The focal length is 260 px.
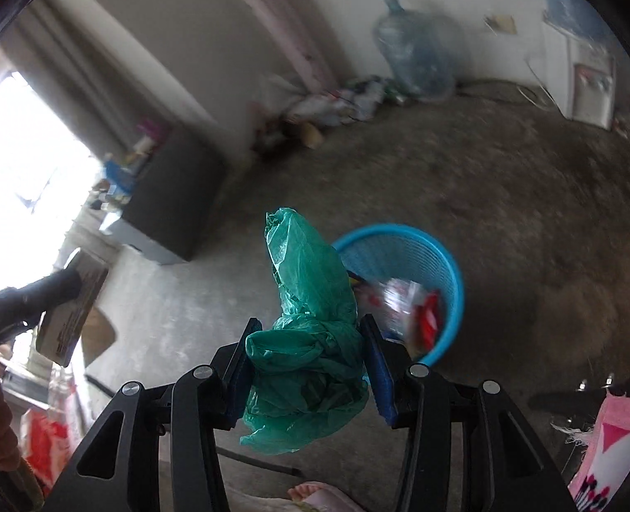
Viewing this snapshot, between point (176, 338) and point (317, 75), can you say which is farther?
point (317, 75)

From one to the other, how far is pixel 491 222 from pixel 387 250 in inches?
12.90

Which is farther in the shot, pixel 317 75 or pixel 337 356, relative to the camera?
pixel 317 75

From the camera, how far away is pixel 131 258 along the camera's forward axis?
1.601 metres

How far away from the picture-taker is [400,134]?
83.1cm

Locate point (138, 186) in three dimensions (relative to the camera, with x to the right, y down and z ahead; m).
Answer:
(-0.727, -0.294, 0.841)

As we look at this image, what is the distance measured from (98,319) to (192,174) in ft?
2.824

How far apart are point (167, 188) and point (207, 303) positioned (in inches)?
21.62

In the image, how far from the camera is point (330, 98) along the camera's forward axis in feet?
3.249

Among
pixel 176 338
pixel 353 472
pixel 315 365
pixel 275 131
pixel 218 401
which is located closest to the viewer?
pixel 218 401

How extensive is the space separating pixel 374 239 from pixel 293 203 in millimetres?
523

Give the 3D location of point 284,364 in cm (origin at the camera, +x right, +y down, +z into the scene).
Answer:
(-1.1, 3.9, 8.7)

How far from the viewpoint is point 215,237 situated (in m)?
1.062

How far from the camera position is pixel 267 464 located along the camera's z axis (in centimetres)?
48.5

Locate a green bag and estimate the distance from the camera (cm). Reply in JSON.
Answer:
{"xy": [307, 327], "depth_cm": 9.9}

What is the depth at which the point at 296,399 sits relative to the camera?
3.43 inches

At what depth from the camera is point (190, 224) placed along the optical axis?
3.583 feet

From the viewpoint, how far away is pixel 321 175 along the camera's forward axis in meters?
0.912
